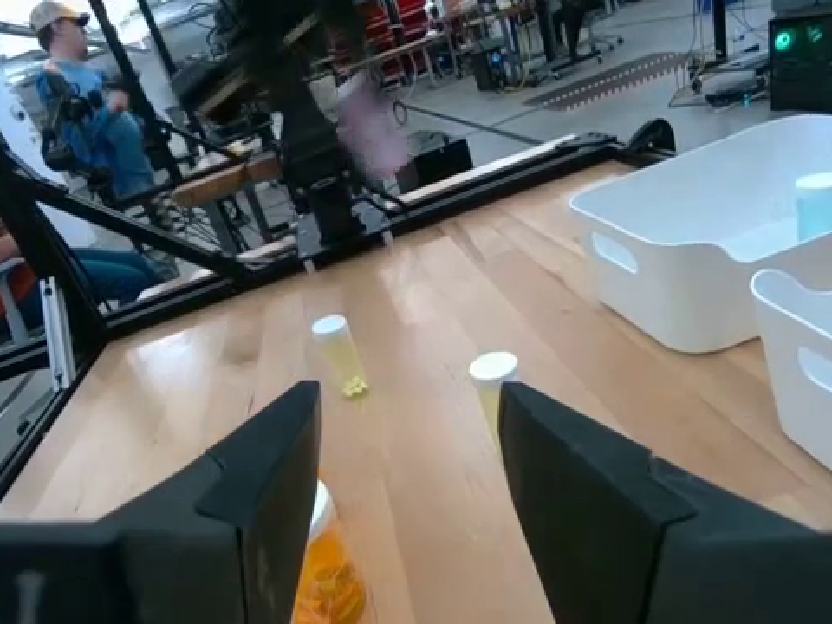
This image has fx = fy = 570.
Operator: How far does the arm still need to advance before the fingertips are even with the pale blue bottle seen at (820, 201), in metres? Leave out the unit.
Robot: 0.248
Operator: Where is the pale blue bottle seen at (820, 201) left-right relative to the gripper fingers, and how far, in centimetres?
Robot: 26.8 right
